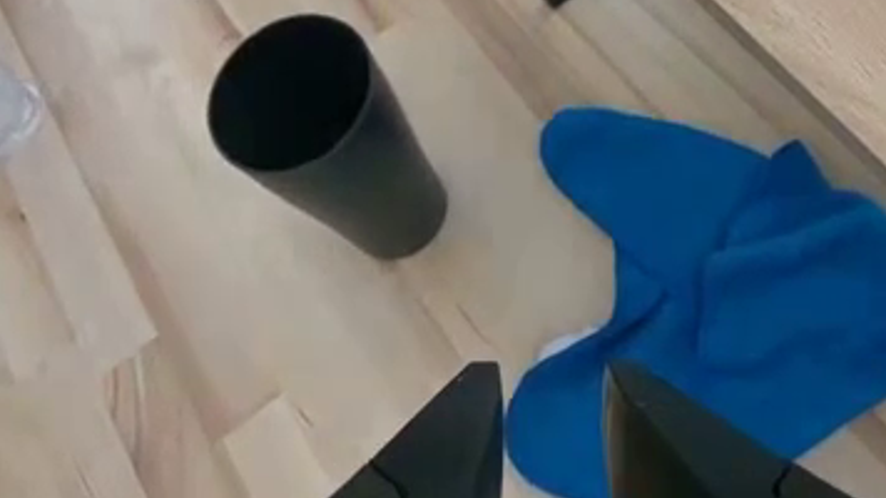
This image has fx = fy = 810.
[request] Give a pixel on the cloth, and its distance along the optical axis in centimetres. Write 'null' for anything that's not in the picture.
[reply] (742,300), 37.1 cm
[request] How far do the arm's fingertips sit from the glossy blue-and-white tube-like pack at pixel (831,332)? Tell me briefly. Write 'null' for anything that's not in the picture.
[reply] null
